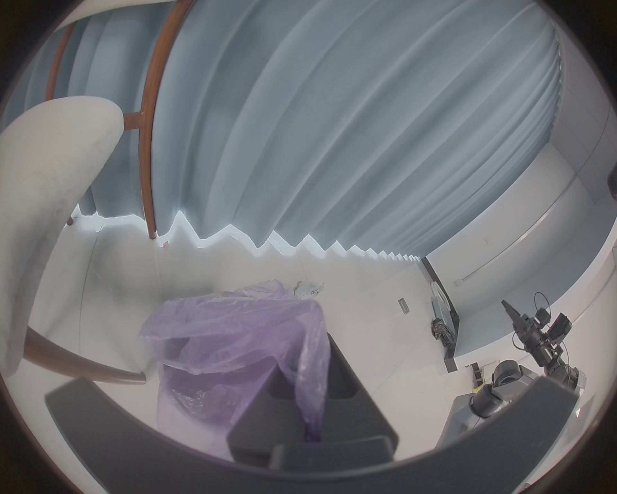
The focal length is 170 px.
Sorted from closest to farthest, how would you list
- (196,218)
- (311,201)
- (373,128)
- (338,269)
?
(373,128) < (196,218) < (311,201) < (338,269)

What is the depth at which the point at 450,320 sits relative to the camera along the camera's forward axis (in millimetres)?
1382

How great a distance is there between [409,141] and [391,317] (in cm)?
95.0

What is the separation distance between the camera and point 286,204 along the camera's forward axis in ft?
1.63

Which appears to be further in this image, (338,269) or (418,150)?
(338,269)

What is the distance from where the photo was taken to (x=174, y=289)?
0.40 metres

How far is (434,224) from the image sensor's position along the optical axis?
1.20m

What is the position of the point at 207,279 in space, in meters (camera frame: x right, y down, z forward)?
(-0.323, 0.102, 0.481)

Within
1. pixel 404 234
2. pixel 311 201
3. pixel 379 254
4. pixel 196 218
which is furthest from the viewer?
pixel 379 254

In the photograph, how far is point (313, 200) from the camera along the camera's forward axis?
60.3 centimetres

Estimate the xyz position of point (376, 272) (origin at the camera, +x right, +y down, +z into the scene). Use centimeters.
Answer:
(49.4, 17.7, 114.1)

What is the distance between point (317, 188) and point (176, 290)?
0.56 meters

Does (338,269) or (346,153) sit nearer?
(346,153)

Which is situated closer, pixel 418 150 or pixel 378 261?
pixel 418 150

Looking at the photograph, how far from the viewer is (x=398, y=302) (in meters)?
1.08

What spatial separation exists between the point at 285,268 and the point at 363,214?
0.41 meters

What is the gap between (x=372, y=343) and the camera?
28.29 inches

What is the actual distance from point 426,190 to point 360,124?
590 millimetres

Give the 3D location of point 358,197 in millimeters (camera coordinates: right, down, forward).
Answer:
(218, -212, 679)

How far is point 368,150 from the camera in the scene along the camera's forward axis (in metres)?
0.45

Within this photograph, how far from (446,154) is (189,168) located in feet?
3.33

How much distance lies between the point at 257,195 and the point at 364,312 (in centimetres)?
75.8

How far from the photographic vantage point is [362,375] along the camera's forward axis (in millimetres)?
576
